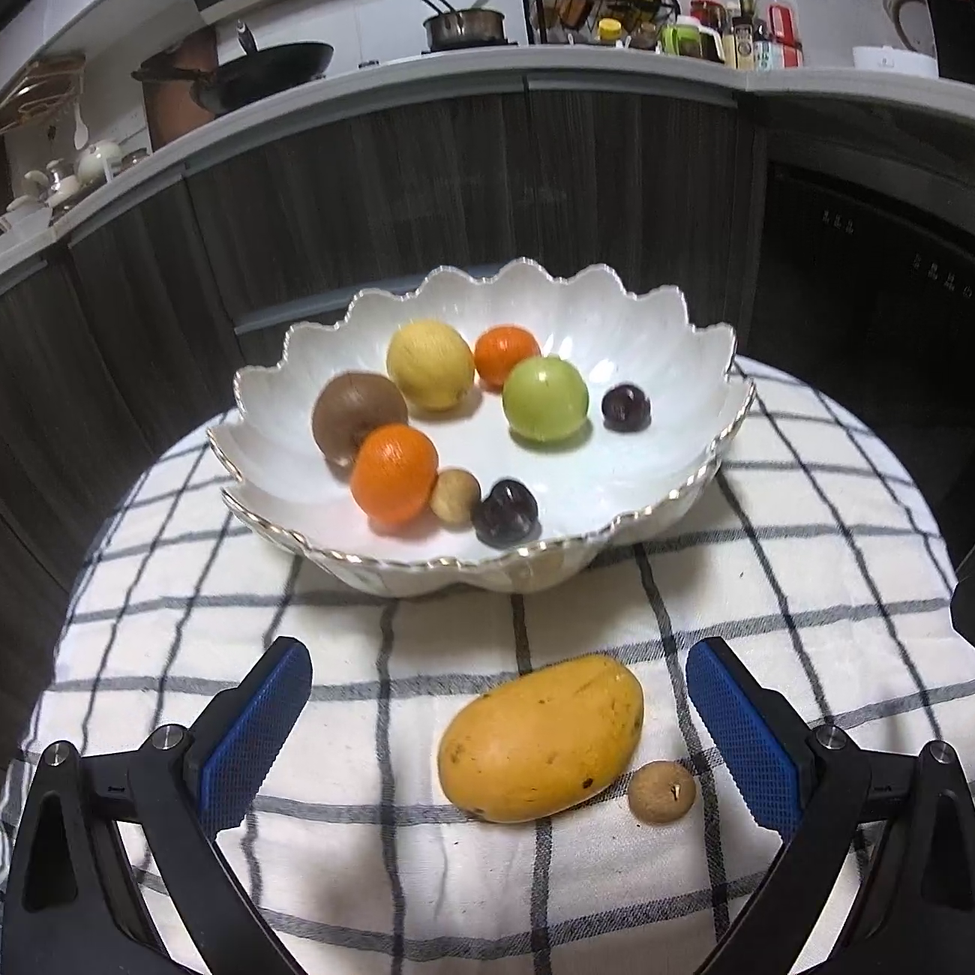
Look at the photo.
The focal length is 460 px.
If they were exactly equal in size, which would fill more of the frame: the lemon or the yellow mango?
the yellow mango
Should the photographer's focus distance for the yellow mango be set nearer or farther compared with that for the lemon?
nearer
